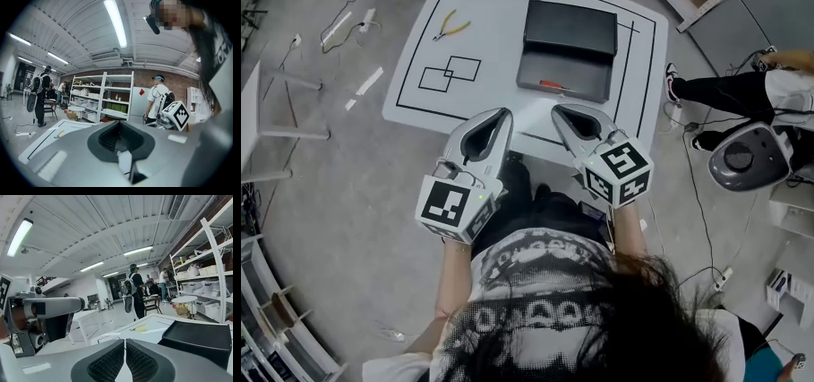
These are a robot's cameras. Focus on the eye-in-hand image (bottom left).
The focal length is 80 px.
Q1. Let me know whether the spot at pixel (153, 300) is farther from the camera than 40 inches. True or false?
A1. true

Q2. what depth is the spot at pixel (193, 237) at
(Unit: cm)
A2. 125.9 centimeters

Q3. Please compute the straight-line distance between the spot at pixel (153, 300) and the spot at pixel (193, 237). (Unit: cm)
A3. 186.7 centimeters

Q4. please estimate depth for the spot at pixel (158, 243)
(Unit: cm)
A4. 348.7 centimeters

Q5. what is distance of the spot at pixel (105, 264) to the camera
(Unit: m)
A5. 4.900 meters

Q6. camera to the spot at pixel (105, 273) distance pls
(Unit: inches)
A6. 214.8 inches

